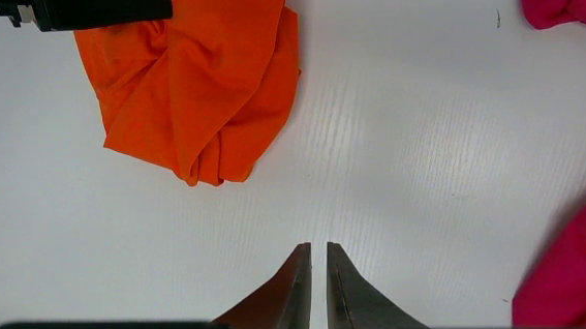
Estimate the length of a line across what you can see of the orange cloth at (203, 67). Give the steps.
Real size ≈ 18.4 cm
Endpoints: (86, 67), (298, 67)
Apparent size = 298 − 86 = 212 px
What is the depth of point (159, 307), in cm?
43.3
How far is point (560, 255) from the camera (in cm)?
33.4
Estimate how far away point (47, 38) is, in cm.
37.9
